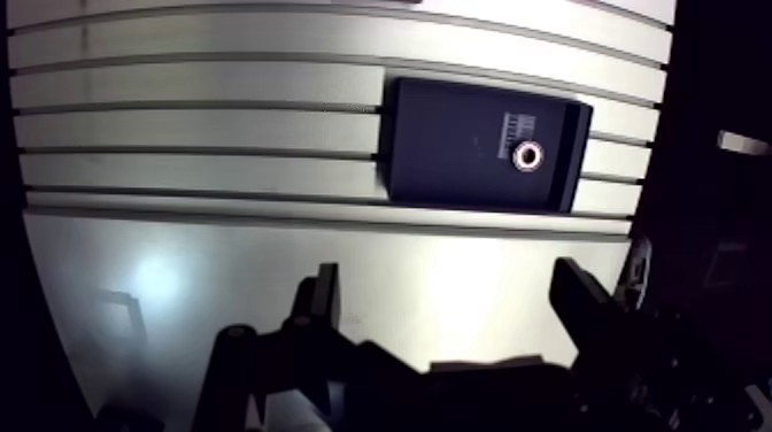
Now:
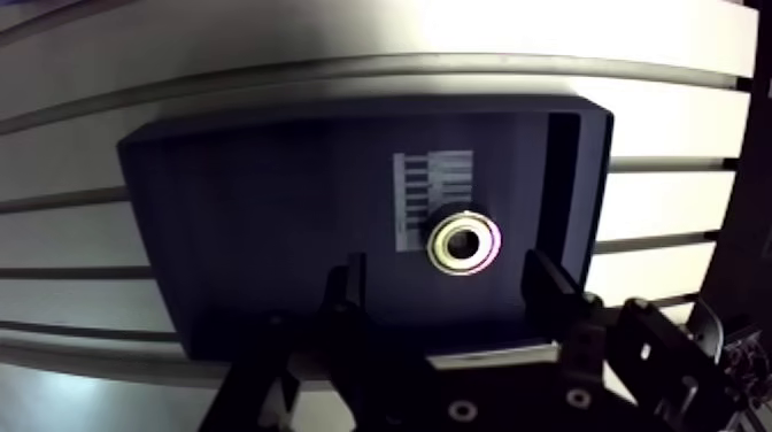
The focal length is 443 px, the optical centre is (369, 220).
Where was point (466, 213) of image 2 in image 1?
[531, 141]
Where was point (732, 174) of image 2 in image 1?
[649, 150]
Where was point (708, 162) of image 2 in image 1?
[637, 142]
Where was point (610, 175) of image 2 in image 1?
[590, 140]
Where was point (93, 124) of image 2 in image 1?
[364, 69]
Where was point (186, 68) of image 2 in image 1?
[425, 56]
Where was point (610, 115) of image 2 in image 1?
[592, 109]
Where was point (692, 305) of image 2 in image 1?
[631, 223]
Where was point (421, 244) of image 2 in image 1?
[509, 155]
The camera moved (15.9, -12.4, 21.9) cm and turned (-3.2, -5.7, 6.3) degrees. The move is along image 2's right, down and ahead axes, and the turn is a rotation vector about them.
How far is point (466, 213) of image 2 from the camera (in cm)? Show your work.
Same point in image 1: (531, 141)
Lens distortion: too large to triangulate
Depth by eye ≈ 19.8 cm
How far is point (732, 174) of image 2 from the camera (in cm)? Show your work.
Same point in image 1: (649, 150)
Lens distortion: too large to triangulate
Depth by eye ≈ 20.1 cm
